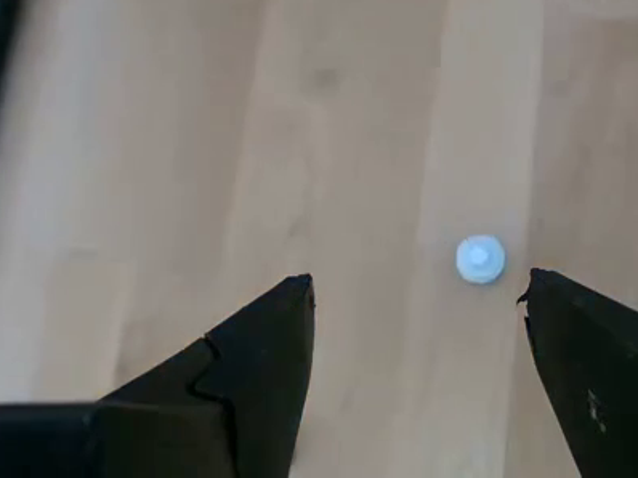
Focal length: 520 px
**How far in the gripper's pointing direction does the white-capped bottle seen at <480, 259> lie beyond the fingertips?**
74 mm

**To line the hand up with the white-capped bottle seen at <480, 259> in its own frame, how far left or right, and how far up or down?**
31 mm to the right, then 32 mm down

